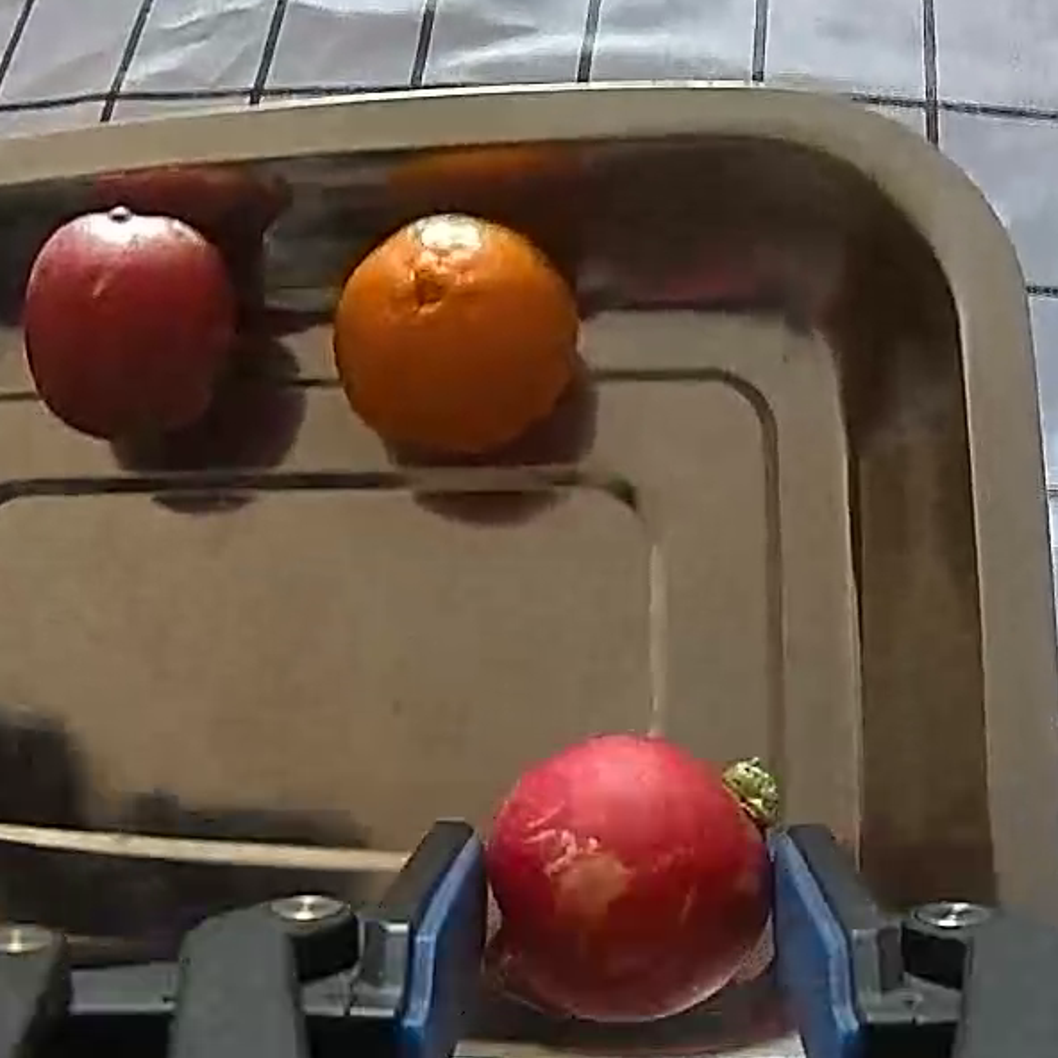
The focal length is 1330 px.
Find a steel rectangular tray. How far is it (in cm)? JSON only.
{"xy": [215, 676], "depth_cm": 23.1}
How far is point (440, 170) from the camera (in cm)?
22.4
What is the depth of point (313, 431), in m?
0.242
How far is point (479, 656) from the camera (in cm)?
22.8
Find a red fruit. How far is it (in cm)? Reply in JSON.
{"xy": [622, 853], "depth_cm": 13.5}
